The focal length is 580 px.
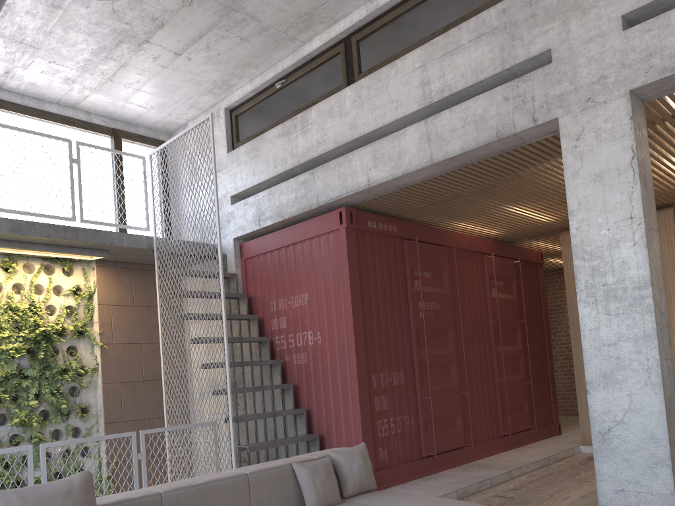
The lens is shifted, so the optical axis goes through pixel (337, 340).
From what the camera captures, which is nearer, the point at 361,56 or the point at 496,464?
the point at 361,56

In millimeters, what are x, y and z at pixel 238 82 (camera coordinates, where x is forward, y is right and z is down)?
(7225, -1232, -3227)

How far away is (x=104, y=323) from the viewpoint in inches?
290

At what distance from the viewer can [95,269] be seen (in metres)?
7.37

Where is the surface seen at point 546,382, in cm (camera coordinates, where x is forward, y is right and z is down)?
(948, 343, 70)

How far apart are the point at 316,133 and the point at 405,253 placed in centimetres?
174

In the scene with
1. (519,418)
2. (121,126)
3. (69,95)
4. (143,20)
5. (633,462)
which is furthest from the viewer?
(519,418)

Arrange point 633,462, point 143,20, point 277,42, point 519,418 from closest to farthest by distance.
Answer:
point 633,462, point 143,20, point 277,42, point 519,418

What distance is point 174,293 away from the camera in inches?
267

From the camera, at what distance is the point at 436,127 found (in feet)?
17.4

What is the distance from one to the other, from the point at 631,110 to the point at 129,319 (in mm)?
6127

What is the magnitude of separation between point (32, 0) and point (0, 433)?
4519mm

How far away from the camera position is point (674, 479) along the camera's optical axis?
13.1 ft

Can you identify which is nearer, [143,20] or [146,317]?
[143,20]

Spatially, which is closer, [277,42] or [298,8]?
[298,8]

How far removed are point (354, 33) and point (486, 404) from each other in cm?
495

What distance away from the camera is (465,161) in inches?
210

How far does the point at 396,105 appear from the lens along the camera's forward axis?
18.5 feet

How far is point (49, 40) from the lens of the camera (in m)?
6.08

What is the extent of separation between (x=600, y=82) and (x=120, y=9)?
4509 millimetres

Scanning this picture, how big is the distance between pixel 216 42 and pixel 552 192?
13.5 ft

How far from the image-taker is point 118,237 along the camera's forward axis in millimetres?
6767

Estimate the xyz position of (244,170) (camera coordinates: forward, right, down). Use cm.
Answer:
(733, -118, -215)
